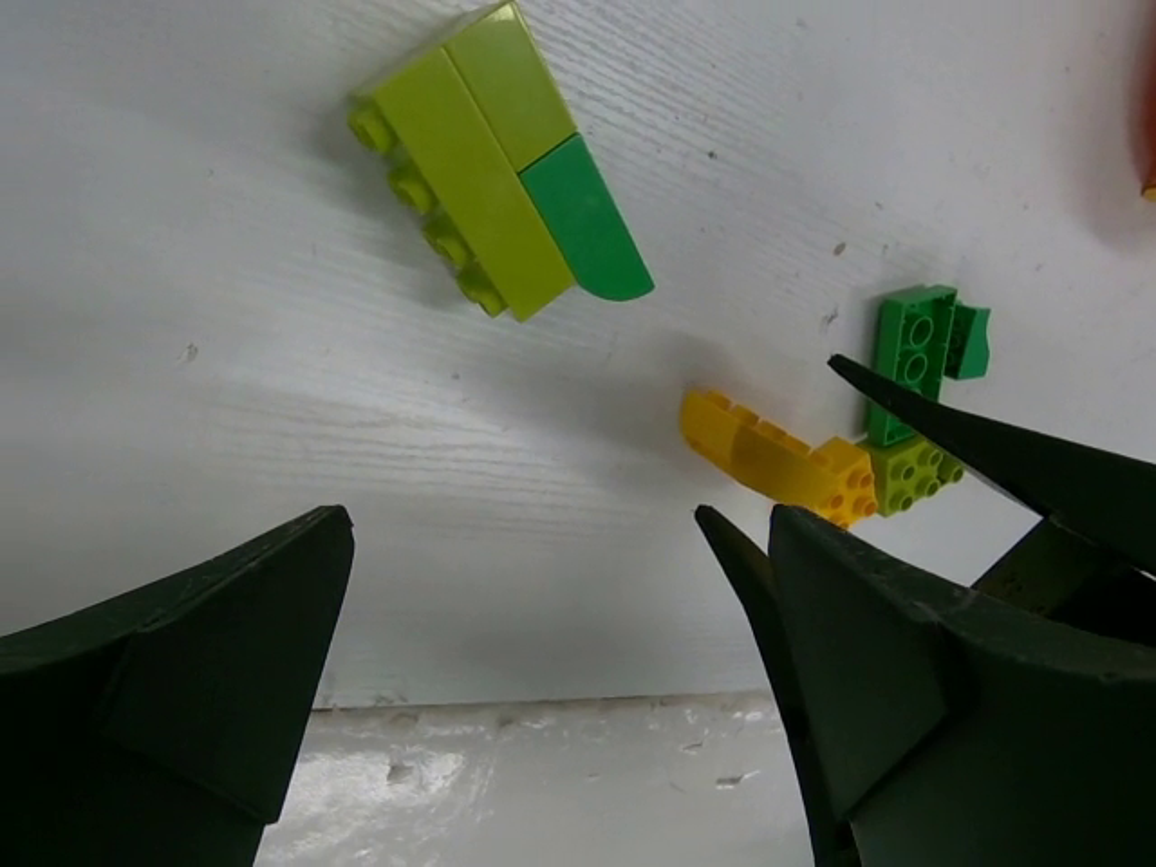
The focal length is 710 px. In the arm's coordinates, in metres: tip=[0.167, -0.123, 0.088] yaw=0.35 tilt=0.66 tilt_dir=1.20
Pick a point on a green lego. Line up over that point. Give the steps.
Green lego: at (568, 190)
Spot straight below the gripper: (443, 403)
Gap right in the picture ≈ 0.027 m
Gap up in the picture ≈ 0.063 m
Picture right, in the arm's axes = (cos(yaw), sin(yaw)) = (cos(0.35), sin(0.35)) = (0.939, 0.343)
Picture up, in the arm's axes = (-sin(yaw), cos(yaw)) = (-0.343, 0.939)
Move = gap right × picture right + gap up × picture up = 0.027 × (0.939, 0.343) + 0.063 × (-0.343, 0.939) = (0.004, 0.068) m
New position = tip + move = (0.167, -0.123) + (0.004, 0.068) = (0.171, -0.055) m
Length of the move = √(0.004² + 0.068²) = 0.068 m
Lined up before the move (within 0.02 m)? 0.068 ≥ 0.02, so no
